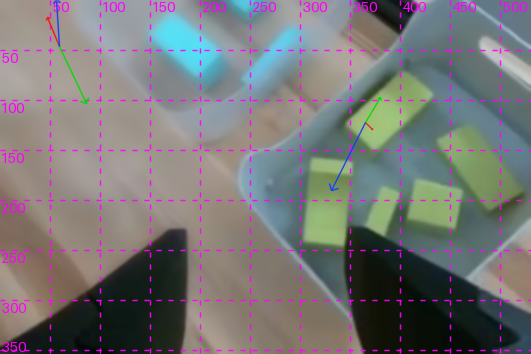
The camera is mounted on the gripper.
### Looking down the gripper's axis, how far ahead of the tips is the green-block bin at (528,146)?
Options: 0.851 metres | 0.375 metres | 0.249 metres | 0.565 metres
0.249 metres

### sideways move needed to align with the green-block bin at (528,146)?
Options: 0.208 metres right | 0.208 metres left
0.208 metres right

